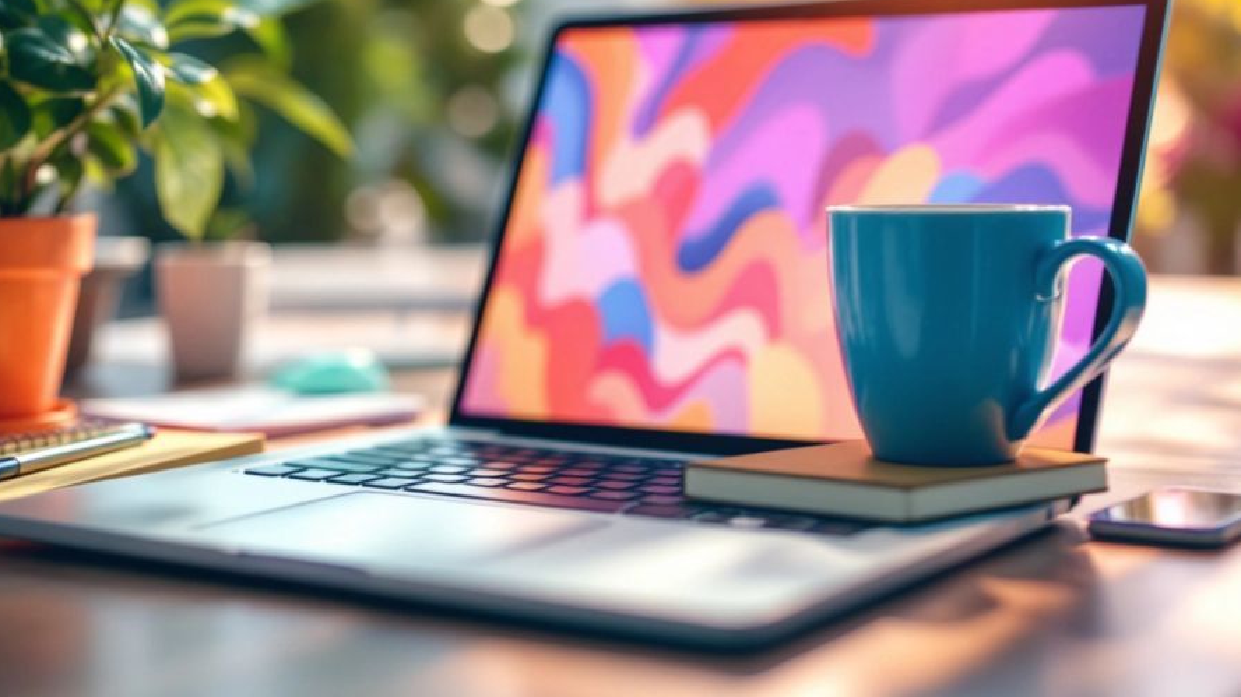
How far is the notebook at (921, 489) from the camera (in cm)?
59.3
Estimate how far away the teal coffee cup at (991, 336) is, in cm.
61.4
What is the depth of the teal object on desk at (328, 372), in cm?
112.5
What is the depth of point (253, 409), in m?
1.007
